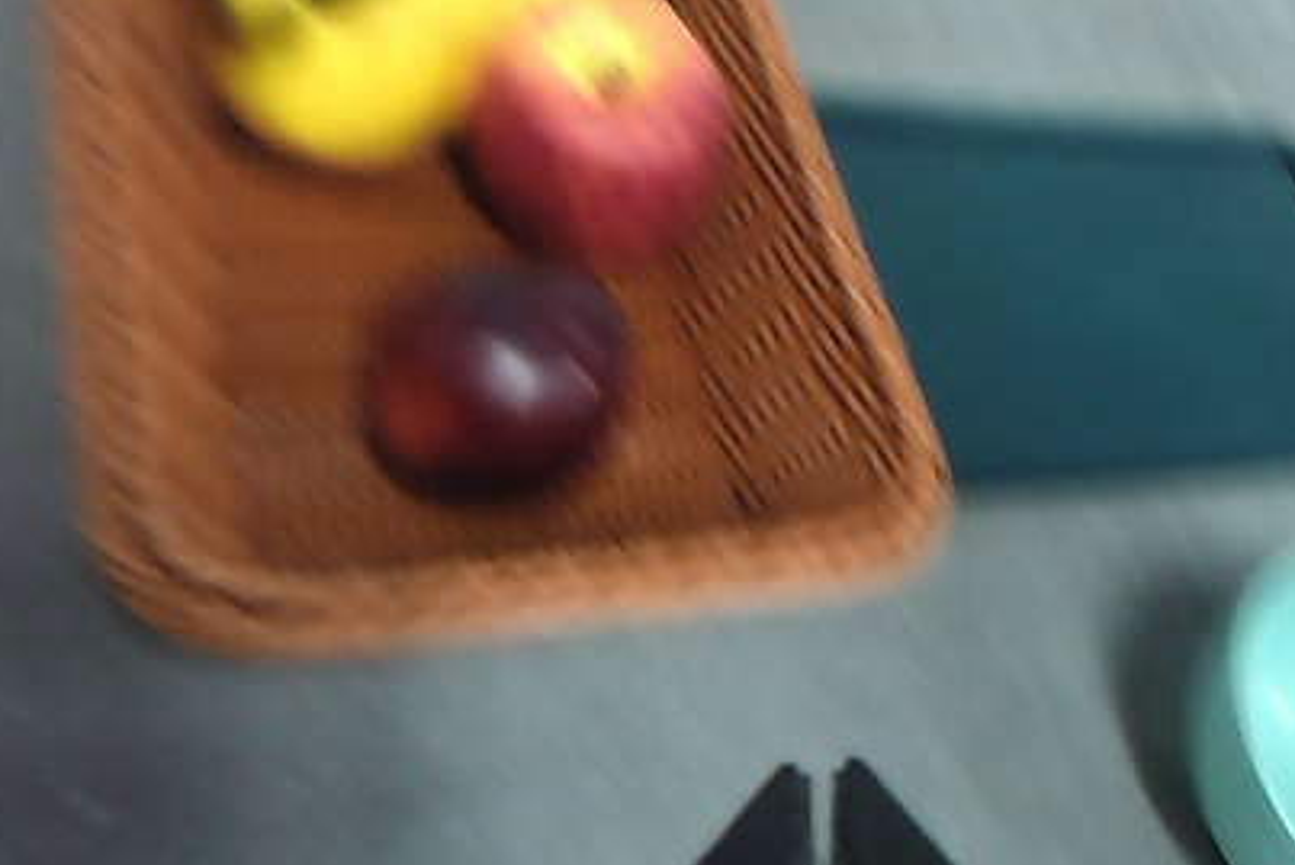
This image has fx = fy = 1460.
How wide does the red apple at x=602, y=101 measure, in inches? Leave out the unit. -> 2.8
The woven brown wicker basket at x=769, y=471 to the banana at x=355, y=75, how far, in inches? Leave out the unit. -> 5.8
